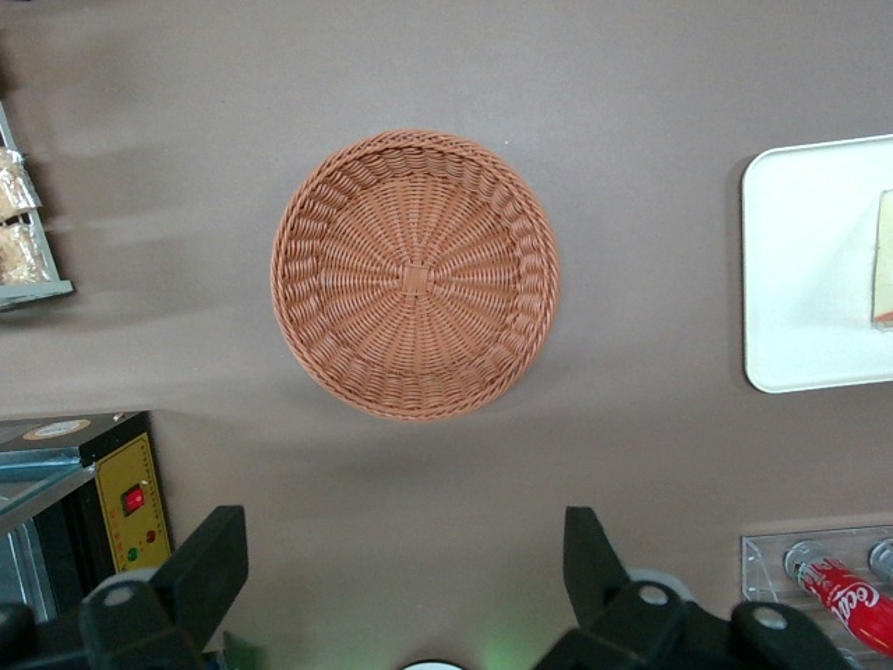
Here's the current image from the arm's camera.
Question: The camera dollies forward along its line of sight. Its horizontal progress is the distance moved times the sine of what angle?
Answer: 10°

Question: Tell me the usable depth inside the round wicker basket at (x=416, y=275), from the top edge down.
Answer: 1.8 inches

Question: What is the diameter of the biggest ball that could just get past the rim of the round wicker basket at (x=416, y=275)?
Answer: 10.9 inches

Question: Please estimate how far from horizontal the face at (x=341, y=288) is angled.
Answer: 1°

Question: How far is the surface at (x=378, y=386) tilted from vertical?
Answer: 38°

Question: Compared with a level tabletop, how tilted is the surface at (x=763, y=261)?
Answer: 0°

